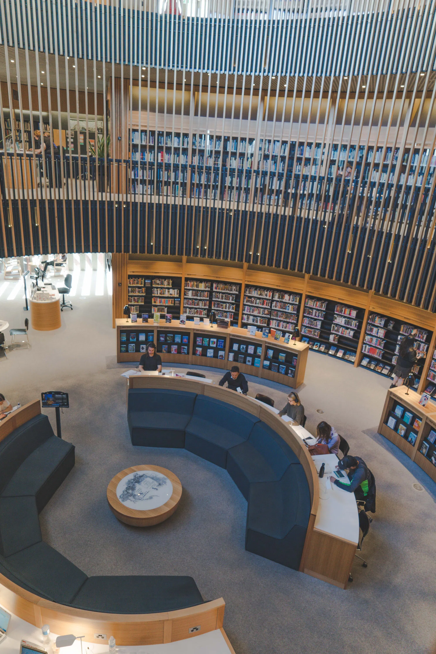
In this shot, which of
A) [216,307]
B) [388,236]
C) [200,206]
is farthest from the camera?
[216,307]

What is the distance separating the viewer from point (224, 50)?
852 cm

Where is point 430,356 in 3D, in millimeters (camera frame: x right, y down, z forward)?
(4390, 601, 8695)

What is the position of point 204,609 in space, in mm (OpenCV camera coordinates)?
(-110, 2235, 3336)

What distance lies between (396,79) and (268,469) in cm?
706

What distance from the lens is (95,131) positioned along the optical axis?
8.50m

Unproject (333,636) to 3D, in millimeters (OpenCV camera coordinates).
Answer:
(1159, 3104, 4223)

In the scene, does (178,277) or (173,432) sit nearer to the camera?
(173,432)

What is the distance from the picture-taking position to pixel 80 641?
3129mm

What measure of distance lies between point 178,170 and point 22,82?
503 centimetres

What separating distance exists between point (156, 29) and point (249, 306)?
20.9 feet

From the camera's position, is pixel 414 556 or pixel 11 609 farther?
pixel 414 556

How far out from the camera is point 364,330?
10117 mm

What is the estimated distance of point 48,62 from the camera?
27.5 feet

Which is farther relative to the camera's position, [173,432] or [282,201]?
[282,201]

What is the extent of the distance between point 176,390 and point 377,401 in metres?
4.49

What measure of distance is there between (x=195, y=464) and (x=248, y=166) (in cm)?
640

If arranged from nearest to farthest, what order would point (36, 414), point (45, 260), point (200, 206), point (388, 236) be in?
point (36, 414)
point (388, 236)
point (200, 206)
point (45, 260)

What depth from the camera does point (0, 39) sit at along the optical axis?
7.62 m

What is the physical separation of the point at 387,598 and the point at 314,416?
12.1ft

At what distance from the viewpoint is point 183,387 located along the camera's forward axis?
7.32 m

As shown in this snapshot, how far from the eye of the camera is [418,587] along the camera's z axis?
486 centimetres

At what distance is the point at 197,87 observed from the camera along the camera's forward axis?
936 centimetres
